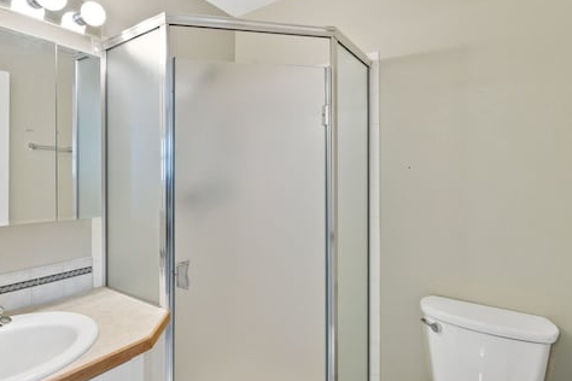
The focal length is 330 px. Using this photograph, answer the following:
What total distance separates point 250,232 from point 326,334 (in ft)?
1.82

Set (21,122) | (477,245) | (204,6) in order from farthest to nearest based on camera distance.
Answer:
1. (204,6)
2. (477,245)
3. (21,122)

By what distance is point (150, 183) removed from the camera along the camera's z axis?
1307 mm

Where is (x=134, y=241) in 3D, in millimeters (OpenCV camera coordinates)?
(-639, 216, 1396)

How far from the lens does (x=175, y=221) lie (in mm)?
1274

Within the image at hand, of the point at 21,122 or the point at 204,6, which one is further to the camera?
the point at 204,6

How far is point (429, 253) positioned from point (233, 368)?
103 centimetres

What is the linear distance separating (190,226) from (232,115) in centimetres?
46

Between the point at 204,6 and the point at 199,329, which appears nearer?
the point at 199,329

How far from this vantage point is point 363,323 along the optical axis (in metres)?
1.71

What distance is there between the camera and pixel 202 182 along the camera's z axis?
50.9 inches

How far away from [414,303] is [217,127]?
125 centimetres

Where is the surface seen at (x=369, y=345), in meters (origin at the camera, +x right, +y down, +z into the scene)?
(0.44, 0.82, 1.76)

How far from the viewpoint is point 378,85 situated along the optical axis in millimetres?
1709

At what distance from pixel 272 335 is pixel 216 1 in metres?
1.98

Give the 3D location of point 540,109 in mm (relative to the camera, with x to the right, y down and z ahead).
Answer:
(1029, -331, 1341)

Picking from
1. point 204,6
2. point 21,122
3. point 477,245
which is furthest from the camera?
point 204,6

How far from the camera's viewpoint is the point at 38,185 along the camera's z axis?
1310mm

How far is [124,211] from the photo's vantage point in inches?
56.2

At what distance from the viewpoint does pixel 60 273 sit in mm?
1378

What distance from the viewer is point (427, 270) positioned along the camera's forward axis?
1605 mm

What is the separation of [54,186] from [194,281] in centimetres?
70

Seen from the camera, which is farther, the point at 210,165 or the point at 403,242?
the point at 403,242
